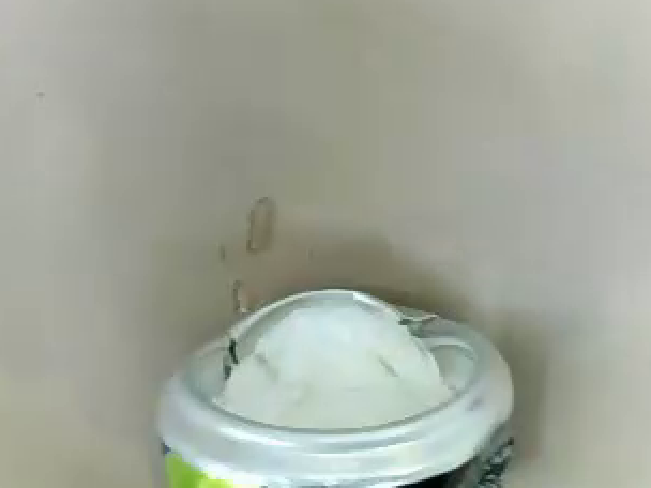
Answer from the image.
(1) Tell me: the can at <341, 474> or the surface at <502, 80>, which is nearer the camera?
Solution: The can at <341, 474> sits closer.
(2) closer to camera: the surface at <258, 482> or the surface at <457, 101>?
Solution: The nearer one is the surface at <258, 482>.
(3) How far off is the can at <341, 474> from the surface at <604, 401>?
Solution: Close to 8.0 cm.
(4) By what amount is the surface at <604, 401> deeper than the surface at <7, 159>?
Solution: The gap is 2.1 cm.
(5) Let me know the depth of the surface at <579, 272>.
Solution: That's 14.6 cm.
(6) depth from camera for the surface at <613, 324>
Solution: Close to 15.0 cm.
